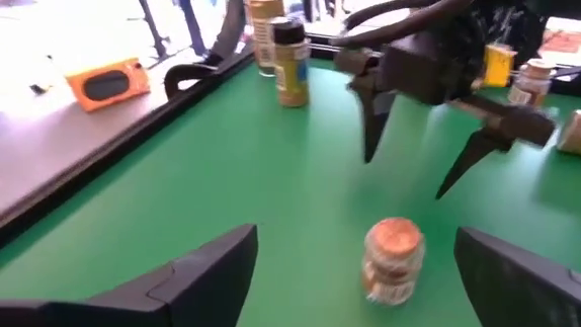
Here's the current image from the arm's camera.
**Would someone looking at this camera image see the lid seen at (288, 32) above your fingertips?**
Yes.

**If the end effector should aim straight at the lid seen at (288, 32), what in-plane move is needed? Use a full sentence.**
The gripper is lined up with the lid seen at (288, 32) once it moves 5.7 centimetres left and 9.1 centimetres up.

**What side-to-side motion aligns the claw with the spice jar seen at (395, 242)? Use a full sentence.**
The left/right gap between the gripper fingers and the spice jar seen at (395, 242) measures 3.2 centimetres right.

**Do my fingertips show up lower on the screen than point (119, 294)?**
No.

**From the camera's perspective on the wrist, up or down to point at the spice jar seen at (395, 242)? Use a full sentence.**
In the camera picture, the jaws need to travel toward the spice jar seen at (395, 242) by going down.

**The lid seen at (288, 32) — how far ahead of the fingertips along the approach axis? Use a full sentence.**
Moving straight along its axis, the tool tip reaches the level of the lid seen at (288, 32) after 32.8 centimetres.

